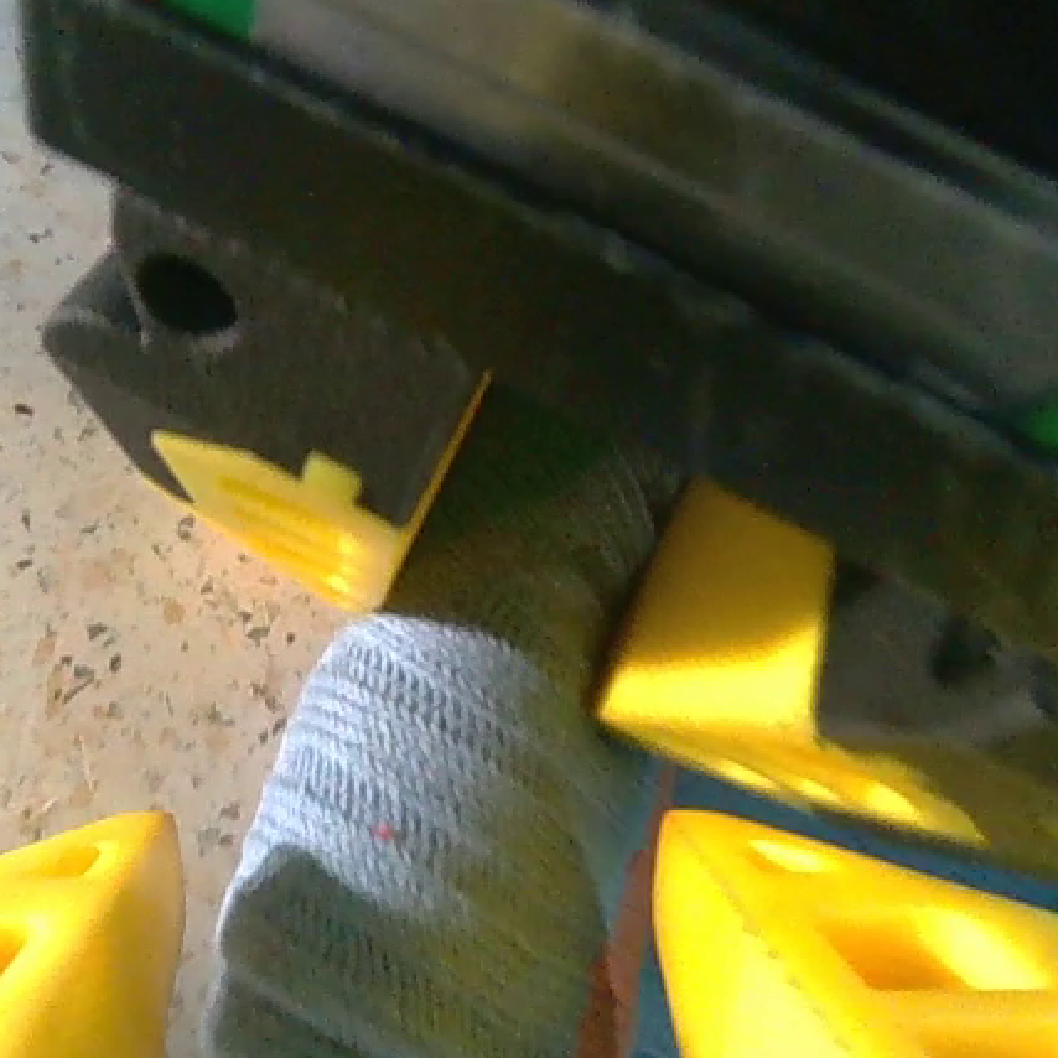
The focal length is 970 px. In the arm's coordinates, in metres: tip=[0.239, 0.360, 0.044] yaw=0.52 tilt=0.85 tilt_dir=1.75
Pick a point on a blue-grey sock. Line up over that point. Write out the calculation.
Blue-grey sock: at (447, 828)
Spot straight below the gripper: (419, 863)
Offset right in the image: about 0.001 m
Offset up in the image: about 0.003 m
Image right, in the arm's axes = (cos(yaw), sin(yaw)) = (cos(0.52), sin(0.52)) = (0.868, 0.497)
Image up, in the arm's axes = (-sin(yaw), cos(yaw)) = (-0.497, 0.868)
Move = offset right * image right + offset up * image up = 0.001 * (0.868, 0.497) + 0.003 * (-0.497, 0.868) = (-0.001, 0.003) m
Goal = tip + move = (0.239, 0.360) + (-0.001, 0.003) = (0.238, 0.363) m
Distance to move = sqrt((-0.001)^2 + 0.003^2) = 0.003 m
Lined up before moving (within 0.02 m)? 0.003 < 0.02, so yes
